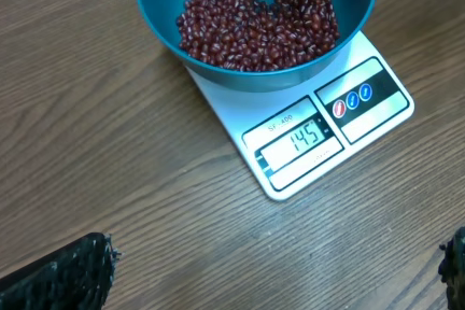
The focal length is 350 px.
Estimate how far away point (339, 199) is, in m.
0.291
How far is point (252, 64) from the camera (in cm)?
26.5
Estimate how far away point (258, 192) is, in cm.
29.1
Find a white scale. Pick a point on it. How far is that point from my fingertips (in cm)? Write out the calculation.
Where the fingertips would meet: pixel (280, 254), depth ~ 9.5 cm
White scale: pixel (299, 127), depth ~ 29.1 cm
Ahead = object depth - fingertip depth = 29.1 - 9.5 = 19.6 cm
Right of the fingertips ~ 1.4 cm
Down from the fingertips ~ -3.6 cm
Straight-line distance = sqrt(ahead**2 + right**2 + down**2) = sqrt(19.6**2 + 1.4**2 + (-3.6)**2) = 20.0 cm
